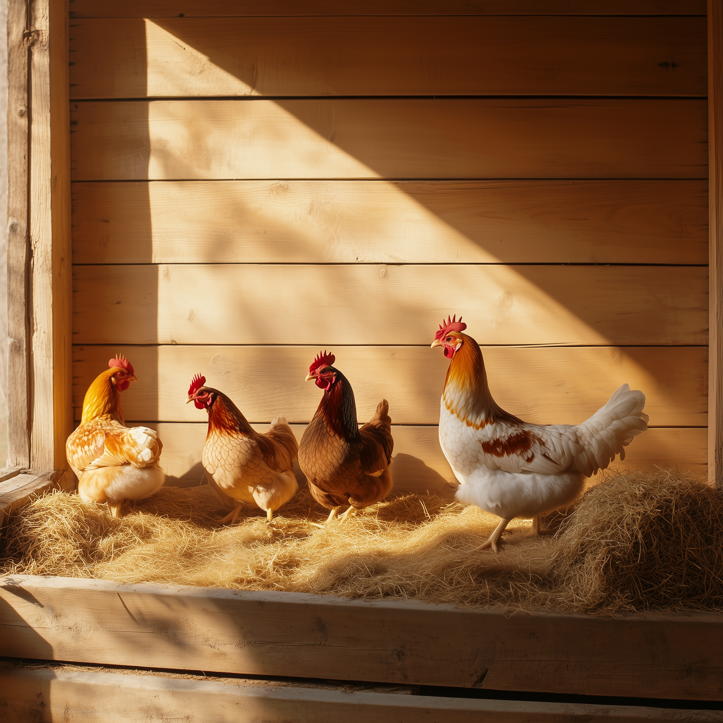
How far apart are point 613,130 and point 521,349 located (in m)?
1.08

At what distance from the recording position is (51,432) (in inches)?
88.9

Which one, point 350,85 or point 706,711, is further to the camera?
point 350,85

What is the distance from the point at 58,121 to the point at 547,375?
2.56 m

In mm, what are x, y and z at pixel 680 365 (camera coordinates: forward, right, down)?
(2311, 1476, 19)

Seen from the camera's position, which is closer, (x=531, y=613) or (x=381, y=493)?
(x=531, y=613)

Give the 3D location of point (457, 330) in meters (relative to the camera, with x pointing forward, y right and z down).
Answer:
(1.99, 0.38, -0.12)

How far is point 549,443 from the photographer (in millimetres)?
1811

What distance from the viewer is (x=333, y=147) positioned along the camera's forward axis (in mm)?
2340

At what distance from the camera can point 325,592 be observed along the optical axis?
157 centimetres

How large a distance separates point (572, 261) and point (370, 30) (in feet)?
4.65

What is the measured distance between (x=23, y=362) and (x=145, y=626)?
4.55ft

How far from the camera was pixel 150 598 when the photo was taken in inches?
60.3

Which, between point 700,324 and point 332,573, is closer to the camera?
point 332,573

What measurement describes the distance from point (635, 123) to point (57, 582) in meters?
2.94

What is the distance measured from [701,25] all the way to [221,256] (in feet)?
7.90

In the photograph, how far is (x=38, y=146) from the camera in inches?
87.9

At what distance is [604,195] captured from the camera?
2.29 m

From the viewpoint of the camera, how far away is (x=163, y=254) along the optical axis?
242 cm

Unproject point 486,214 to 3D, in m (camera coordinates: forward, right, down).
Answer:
(2.32, 0.58, -0.68)

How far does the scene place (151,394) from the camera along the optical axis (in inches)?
97.0
